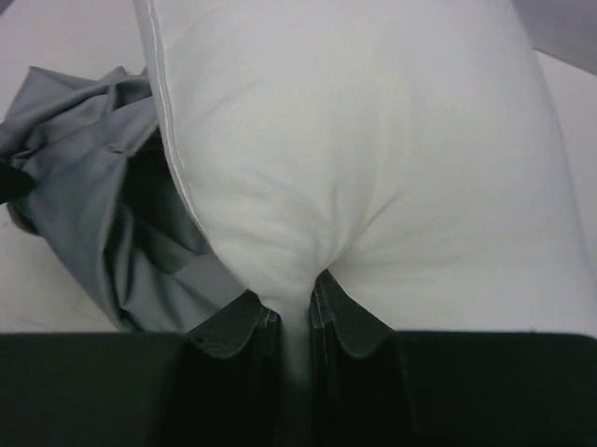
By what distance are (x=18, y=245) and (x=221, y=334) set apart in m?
0.40

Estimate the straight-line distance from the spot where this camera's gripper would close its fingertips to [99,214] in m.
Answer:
0.19

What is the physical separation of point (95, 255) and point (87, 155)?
81 mm

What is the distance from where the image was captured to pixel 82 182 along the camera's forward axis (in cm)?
28.1

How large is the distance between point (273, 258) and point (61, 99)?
1.017 feet

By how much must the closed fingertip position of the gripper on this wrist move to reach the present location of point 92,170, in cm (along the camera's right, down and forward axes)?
(-15.5, -5.8, 13.2)

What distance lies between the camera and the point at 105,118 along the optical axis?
0.30 m

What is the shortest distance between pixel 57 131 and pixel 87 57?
0.17 meters

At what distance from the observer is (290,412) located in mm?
94

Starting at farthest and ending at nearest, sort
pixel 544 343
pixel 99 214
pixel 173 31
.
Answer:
pixel 99 214 → pixel 173 31 → pixel 544 343

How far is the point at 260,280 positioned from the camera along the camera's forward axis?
0.11 m

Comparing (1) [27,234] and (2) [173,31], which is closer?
(2) [173,31]

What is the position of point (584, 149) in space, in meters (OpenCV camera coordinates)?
(0.300, -0.076, 0.378)

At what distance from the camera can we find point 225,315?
0.09 metres

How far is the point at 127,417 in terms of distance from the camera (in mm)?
29

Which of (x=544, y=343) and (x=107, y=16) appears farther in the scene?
(x=107, y=16)

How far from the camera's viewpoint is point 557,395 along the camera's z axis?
30 mm

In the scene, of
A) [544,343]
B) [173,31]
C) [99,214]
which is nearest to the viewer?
[544,343]

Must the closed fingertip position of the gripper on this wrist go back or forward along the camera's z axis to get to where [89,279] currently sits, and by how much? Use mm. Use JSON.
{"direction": "forward", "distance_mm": 135}

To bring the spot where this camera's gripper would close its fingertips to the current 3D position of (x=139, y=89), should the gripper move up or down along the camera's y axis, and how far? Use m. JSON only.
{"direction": "up", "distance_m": 0.137}

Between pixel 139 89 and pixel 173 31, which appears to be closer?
pixel 173 31

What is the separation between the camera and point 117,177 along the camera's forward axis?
0.28 m

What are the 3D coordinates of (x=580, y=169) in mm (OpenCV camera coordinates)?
(291, -55, 372)

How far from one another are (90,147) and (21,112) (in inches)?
3.50

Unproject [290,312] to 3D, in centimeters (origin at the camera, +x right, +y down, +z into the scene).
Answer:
(-0.2, 2.5, 10.1)

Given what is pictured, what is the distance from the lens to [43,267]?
0.36 metres

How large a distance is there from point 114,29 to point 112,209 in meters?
0.29
